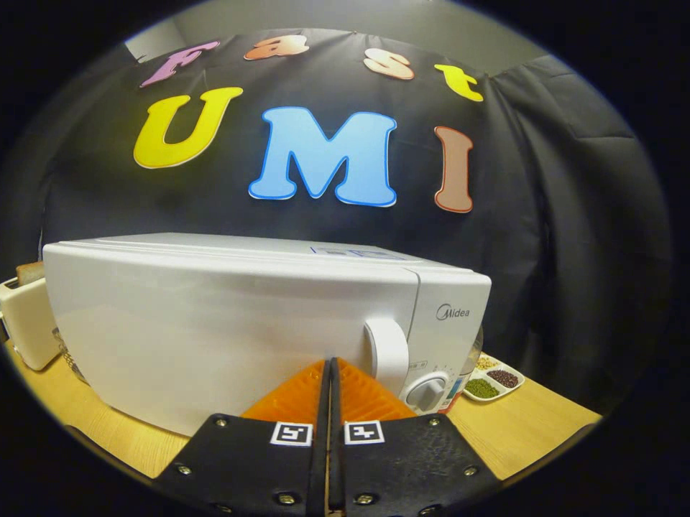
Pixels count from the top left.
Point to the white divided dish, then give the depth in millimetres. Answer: (496, 381), 289 mm
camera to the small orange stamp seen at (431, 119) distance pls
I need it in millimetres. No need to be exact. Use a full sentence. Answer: No small orange stamp in view, so I can't say.
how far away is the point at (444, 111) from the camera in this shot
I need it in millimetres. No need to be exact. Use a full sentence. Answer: The distance between the camera and the point at (444, 111) comes out to 535 mm.
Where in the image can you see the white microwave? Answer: (238, 323)
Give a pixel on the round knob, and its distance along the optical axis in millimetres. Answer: (426, 391), 143 mm
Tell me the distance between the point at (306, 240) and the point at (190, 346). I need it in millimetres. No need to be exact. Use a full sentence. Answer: A straight line from the point at (306, 240) to the point at (190, 346) would be 389 mm long.
